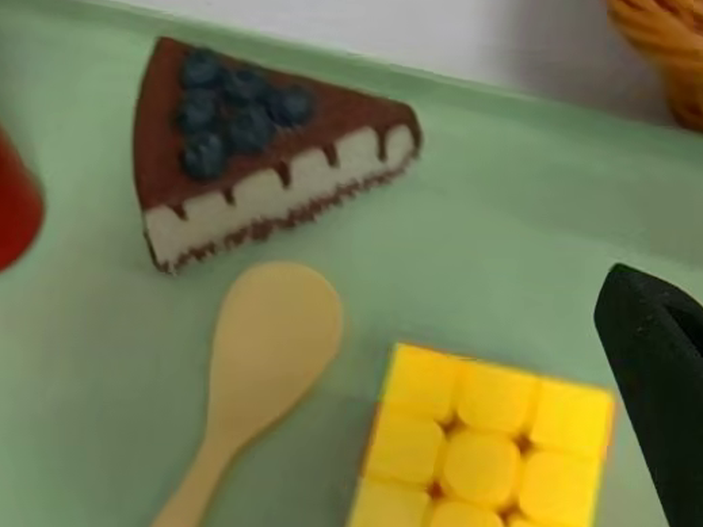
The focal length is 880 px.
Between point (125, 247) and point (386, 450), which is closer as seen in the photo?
point (386, 450)

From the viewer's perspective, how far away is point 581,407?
232mm

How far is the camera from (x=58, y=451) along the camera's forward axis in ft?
0.924

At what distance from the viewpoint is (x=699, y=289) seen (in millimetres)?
304

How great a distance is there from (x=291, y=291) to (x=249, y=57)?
0.108 metres

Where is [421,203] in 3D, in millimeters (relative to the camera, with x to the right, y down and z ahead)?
(23, -20, 319)

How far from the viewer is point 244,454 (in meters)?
0.281

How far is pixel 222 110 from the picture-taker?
0.937ft

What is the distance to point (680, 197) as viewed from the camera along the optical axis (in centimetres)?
31.8

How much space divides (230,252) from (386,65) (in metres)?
0.091

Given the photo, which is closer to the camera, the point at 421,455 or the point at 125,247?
the point at 421,455

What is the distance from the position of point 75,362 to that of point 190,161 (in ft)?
0.274

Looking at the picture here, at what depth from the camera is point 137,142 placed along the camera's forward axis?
0.283 meters

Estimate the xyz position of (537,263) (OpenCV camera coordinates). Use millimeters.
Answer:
(59, 1, 308)

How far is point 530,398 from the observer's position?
0.763ft

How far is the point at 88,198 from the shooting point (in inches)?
12.73

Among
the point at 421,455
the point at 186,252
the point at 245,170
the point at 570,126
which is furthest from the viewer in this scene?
the point at 570,126

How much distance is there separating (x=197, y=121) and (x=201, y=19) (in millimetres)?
97

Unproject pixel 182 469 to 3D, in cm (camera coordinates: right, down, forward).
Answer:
(-5.5, 6.7, 27.9)

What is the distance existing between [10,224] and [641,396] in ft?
0.792

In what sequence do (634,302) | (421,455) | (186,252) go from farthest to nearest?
(186,252)
(421,455)
(634,302)

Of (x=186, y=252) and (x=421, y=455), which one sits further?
(x=186, y=252)

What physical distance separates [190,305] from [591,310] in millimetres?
131
